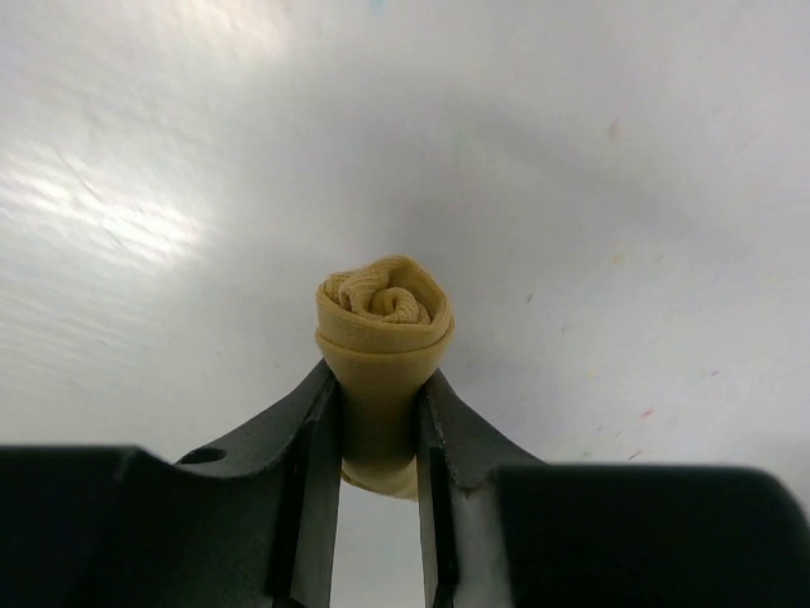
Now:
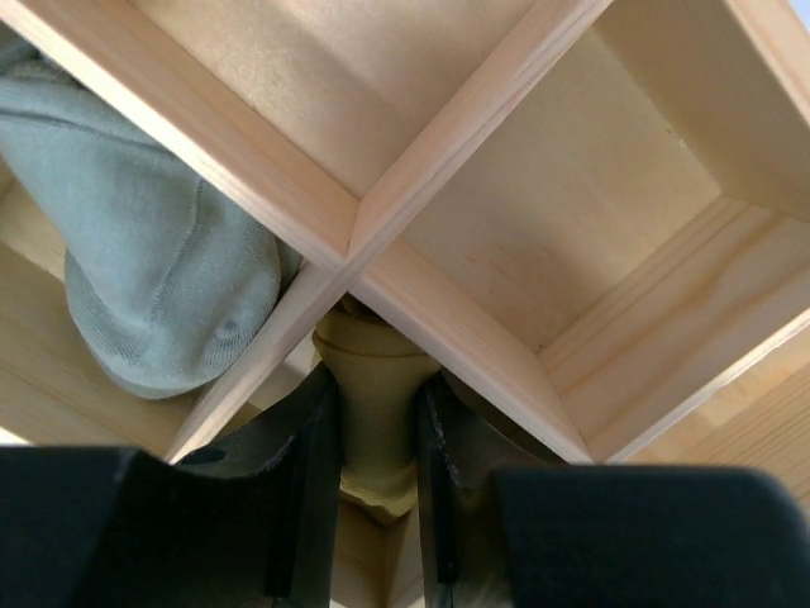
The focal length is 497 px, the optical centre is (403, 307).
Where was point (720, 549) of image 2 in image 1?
on the gripper
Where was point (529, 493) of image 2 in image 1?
on the gripper
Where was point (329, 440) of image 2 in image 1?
on the gripper
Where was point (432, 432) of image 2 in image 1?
on the gripper
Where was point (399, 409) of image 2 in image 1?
moved
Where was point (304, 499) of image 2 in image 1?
on the gripper
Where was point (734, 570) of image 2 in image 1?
on the gripper
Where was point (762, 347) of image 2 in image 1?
out of view
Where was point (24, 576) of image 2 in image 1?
on the gripper
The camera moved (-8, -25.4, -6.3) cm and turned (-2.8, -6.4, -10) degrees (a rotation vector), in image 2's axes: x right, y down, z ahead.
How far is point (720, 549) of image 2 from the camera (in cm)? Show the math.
In image 1: it moves with the camera, so can't triangulate
Depth ~ 3.1 cm
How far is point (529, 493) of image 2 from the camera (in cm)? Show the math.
In image 1: it moves with the camera, so can't triangulate
Depth ~ 3.3 cm
